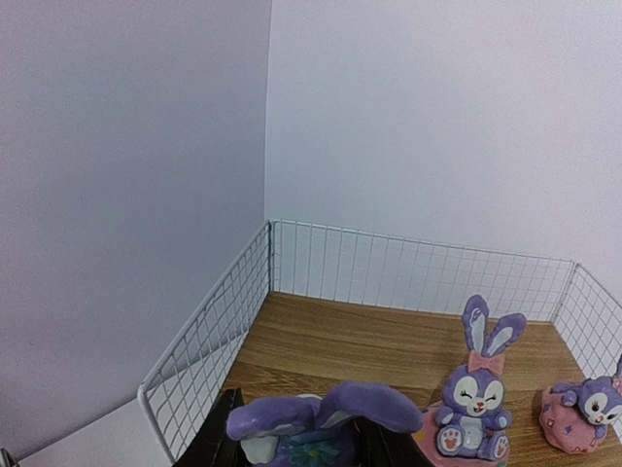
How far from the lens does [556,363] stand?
0.710ft

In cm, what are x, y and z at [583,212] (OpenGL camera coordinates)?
(41.8, 3.2, -37.8)

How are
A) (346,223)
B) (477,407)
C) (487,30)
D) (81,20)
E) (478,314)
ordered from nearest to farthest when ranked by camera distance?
(477,407) → (478,314) → (81,20) → (487,30) → (346,223)

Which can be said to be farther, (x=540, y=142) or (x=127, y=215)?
(x=127, y=215)

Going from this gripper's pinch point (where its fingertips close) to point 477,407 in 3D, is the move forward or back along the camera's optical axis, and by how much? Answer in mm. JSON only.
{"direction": "forward", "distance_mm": 48}

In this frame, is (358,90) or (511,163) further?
(358,90)

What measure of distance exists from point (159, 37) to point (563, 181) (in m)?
0.675

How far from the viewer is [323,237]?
0.718 metres

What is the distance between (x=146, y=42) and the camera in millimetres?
439

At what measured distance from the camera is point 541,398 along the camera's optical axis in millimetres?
171

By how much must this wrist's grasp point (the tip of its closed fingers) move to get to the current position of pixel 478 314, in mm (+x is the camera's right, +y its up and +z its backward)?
(98, 7, -72)

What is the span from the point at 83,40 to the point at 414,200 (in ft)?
1.966

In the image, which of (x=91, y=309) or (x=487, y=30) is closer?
(x=487, y=30)

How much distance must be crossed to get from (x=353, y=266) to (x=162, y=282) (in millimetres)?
392

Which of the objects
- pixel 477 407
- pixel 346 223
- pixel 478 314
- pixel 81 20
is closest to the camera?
pixel 477 407

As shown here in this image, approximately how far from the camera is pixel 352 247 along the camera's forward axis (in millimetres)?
679

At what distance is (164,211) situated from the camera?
1.913 feet

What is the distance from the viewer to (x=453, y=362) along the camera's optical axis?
0.227 meters

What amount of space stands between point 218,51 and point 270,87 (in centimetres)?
15.7

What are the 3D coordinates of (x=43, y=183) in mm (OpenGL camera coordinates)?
(-382, 74, -382)

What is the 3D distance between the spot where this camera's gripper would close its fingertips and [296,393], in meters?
0.114

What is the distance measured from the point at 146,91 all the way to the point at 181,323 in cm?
48.6

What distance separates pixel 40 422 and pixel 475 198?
35.22 inches

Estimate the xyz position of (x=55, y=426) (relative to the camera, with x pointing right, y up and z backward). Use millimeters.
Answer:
(-498, -385, -463)

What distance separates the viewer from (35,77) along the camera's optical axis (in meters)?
0.321

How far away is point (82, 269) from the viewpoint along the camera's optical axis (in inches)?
18.59

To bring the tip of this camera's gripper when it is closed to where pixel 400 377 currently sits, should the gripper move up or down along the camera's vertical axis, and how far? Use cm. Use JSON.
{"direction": "down", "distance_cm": 4.8}
